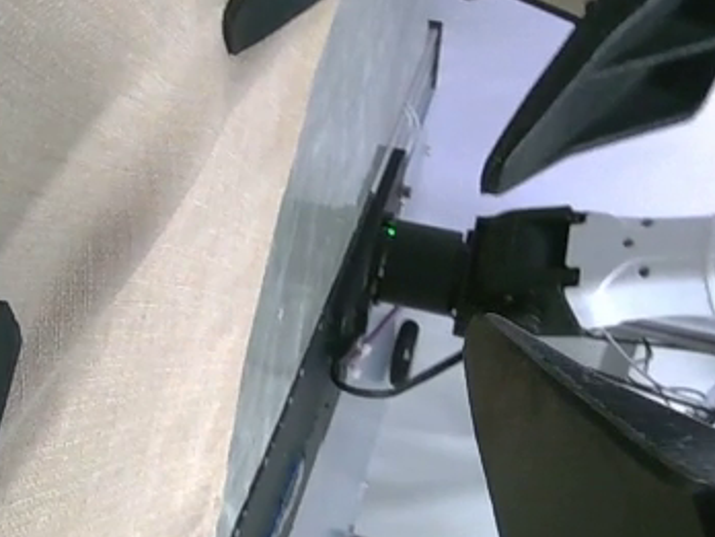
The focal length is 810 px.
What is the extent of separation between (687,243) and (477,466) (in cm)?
96.0

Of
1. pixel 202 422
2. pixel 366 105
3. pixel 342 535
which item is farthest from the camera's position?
pixel 342 535

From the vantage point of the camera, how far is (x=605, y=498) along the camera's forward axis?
3.60 inches

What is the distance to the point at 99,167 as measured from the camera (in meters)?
0.177

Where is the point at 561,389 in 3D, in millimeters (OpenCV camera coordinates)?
(26, 15, 107)

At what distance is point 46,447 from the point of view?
0.181 m

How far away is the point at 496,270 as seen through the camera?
1.816 ft

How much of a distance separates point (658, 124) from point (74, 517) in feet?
0.617

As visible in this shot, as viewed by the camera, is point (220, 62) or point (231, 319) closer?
point (220, 62)

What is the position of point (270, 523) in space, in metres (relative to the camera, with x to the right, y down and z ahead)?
(-0.049, 0.141, 0.449)

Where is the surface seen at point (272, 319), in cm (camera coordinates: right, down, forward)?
(-4.0, 2.4, 37.2)

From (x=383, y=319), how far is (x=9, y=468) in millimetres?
538

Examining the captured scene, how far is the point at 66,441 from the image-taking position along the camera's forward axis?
0.190 metres

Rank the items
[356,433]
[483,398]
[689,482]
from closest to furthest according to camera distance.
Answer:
[689,482] < [483,398] < [356,433]

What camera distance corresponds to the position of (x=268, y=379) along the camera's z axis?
38.9 cm

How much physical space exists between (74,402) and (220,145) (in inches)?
3.86

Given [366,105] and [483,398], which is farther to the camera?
[366,105]

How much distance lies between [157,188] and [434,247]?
0.382 metres

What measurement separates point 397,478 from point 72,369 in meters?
1.343

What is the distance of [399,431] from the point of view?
1398 millimetres

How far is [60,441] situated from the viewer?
188 mm

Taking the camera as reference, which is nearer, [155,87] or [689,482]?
[689,482]

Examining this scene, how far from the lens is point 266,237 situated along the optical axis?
321mm
